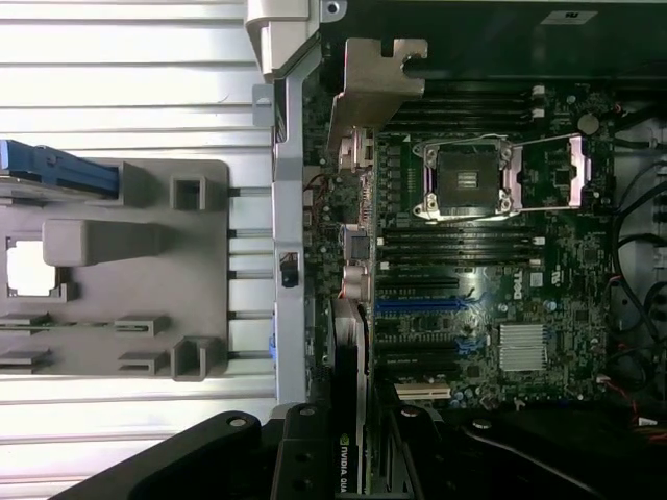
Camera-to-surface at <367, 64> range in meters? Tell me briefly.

Approximately 0.12 metres.

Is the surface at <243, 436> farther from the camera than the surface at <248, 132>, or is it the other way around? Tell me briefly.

The surface at <248, 132>, by depth.

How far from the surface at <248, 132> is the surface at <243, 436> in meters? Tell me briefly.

roughly 0.34 metres

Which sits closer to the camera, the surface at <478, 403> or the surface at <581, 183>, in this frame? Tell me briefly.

Should be the surface at <581, 183>.

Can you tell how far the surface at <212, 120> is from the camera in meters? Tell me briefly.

0.39 metres or so.

